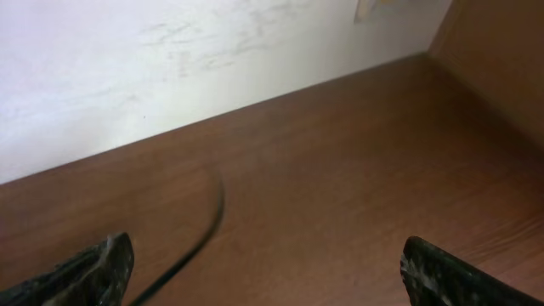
point x=99, y=101 vs point x=414, y=31 farther - Point x=414, y=31
depth gap point x=466, y=105 vs point x=239, y=224 - 13.6 cm
depth to point x=119, y=134 - 50.5 cm
point x=299, y=110 z distance from camera - 56.8 cm
distance from point x=449, y=269 to point x=119, y=134 - 54.4 cm
